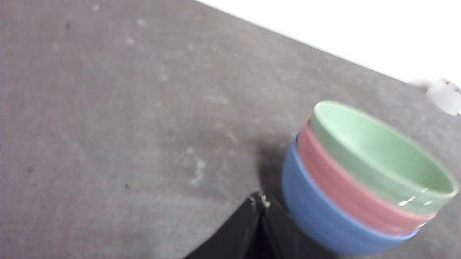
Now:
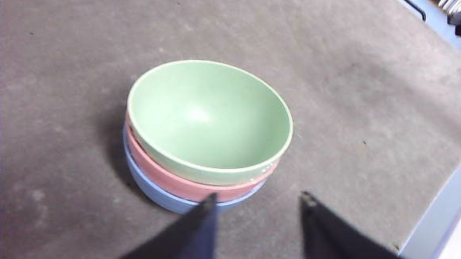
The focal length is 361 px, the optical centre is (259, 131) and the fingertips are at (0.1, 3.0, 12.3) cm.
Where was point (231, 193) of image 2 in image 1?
[385, 215]
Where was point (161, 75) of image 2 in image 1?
[339, 112]
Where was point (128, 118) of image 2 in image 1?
[311, 118]
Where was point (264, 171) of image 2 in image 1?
[426, 206]
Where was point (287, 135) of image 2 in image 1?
[452, 191]
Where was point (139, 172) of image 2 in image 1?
[302, 167]
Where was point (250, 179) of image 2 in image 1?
[409, 203]
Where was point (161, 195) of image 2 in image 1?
[310, 196]
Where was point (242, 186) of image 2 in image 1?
[399, 213]
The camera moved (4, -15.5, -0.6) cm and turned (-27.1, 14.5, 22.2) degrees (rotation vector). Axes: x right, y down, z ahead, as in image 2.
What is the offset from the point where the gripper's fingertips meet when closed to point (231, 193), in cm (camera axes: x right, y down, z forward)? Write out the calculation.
Same point in image 1: (385, 215)
Lens distortion: small
Without the rotation = (385, 215) rotated by (27.1, -14.5, -22.2) degrees = (280, 9)
Disparity in y = 9 - 193 = -184 px
Pixels from centre = 9 - 131 = -122 px
Depth = (focal length * move down - pixels from centre * move ahead) / disparity = (361 * (-15.5) - (-122) * (-0.6)) / (-184) = (-5595.5 - 73.2) / (-184) = -5668.7 / (-184) = 30.8 cm
Right of the camera = (x - centre x) * depth / focal length = (231 - 259) * 30.8 / 361 = -2.4 cm
Down from the camera = (y - centre y) * depth / focal length = (193 - 131) * 30.8 / 361 = 5.3 cm
Offset = (right, down, depth) - fingertips = (-2.4, 5.3, 30.8) - (0.1, 3.0, 12.3) = (-2.5, 2.3, 18.5) cm
Between the fingers? no
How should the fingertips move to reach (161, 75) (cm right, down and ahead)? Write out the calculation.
Same point in image 1: (339, 112)
Lens distortion: small
Without the rotation = (339, 112) rotated by (27.1, -14.5, -22.2) degrees = (201, -88)
Disparity in y = -88 - 75 = -163 px
Pixels from centre = -88 - 131 = -219 px
Depth = (focal length * move down - pixels from centre * move ahead) / disparity = (361 * (-15.5) - (-219) * (-0.6)) / (-163) = (-5595.5 - 131.4) / (-163) = -5726.9 / (-163) = 35.1 cm
Right of the camera = (x - centre x) * depth / focal length = (161 - 259) * 35.1 / 361 = -9.5 cm
Down from the camera = (y - centre y) * depth / focal length = (75 - 131) * 35.1 / 361 = -5.4 cm
Offset = (right, down, depth) - fingertips = (-9.5, -5.4, 35.1) - (0.1, 3.0, 12.3) = (-9.6, -8.4, 22.8) cm
Between the fingers? no
